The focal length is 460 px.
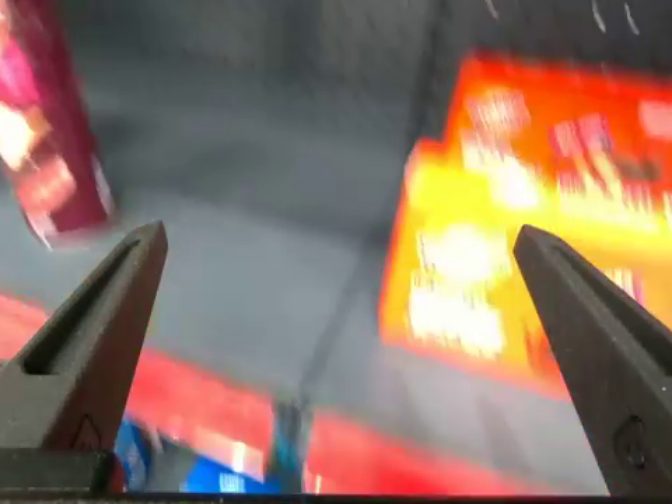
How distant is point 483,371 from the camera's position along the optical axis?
265mm

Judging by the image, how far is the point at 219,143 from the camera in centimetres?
43.9

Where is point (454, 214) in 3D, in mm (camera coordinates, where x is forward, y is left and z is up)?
(207, -52, 17)

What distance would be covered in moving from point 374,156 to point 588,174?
0.177 m

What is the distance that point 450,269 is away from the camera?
0.742ft

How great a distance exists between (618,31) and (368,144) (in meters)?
0.211

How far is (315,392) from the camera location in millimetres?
246

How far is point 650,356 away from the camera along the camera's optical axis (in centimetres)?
8.5

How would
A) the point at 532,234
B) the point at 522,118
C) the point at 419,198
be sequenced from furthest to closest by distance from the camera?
the point at 522,118, the point at 419,198, the point at 532,234

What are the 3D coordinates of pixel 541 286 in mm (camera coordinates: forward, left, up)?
(114, -49, -8)

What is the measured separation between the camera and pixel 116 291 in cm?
9.1

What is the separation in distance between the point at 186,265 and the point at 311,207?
0.363 ft

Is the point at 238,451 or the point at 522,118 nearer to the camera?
the point at 238,451

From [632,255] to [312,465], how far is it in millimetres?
183

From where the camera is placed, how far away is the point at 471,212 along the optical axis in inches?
8.05

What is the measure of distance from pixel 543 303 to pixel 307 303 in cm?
19.6

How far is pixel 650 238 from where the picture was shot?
0.196m

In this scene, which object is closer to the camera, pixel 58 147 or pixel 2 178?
pixel 58 147

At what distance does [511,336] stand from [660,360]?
0.538 feet

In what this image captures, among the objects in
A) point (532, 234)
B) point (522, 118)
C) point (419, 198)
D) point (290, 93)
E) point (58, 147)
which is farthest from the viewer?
point (290, 93)

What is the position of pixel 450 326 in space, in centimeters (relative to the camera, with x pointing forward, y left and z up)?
(25.1, -6.0, -4.0)

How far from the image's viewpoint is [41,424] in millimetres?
64

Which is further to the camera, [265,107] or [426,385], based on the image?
[265,107]
